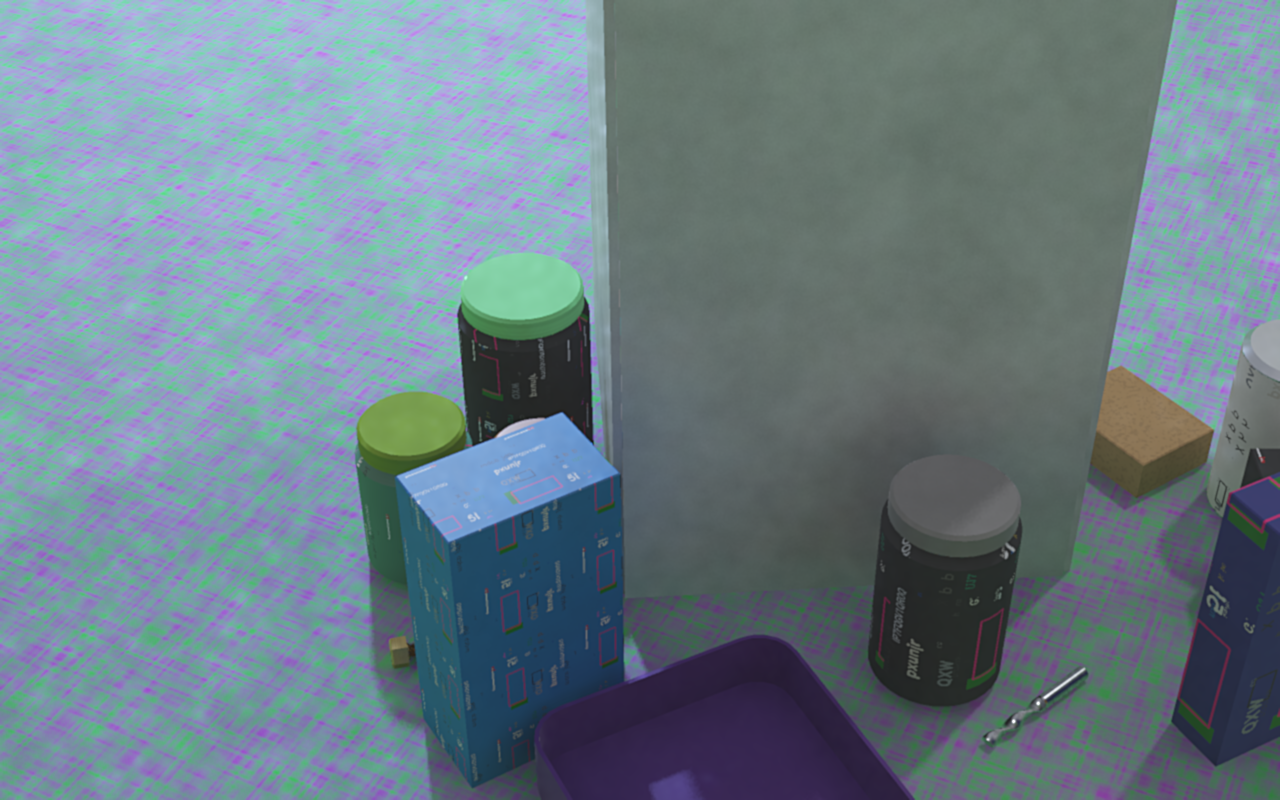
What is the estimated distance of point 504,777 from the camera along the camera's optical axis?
97.9 cm

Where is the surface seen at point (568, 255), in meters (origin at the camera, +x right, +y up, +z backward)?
(-0.053, 0.108, -1.370)

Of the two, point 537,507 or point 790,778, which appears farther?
point 790,778

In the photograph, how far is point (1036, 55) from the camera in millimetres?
879

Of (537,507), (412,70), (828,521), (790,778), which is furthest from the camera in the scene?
(412,70)

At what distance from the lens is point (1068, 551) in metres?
1.090

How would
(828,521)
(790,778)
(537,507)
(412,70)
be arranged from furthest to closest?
(412,70)
(828,521)
(790,778)
(537,507)

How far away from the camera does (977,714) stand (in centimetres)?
101.2

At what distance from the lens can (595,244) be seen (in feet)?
3.862

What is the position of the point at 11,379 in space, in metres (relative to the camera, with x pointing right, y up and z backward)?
(-0.430, 0.014, -1.256)

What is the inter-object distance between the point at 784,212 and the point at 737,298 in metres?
0.056

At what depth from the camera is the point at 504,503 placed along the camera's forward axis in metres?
0.885

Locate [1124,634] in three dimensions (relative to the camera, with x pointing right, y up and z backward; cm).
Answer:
(27.9, -13.5, -105.9)

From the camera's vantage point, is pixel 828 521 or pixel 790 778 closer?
pixel 790 778

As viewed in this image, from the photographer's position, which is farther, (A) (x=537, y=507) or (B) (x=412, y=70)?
(B) (x=412, y=70)

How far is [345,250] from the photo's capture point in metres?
1.378

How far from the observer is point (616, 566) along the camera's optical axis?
0.938 meters

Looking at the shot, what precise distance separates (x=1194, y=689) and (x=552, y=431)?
1.211ft

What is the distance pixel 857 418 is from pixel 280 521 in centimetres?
37.2

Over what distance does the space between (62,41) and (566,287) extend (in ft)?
2.507

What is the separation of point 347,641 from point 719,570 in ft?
0.720

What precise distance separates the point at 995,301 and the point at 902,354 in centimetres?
5.7

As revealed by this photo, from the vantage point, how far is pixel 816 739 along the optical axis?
3.263 feet
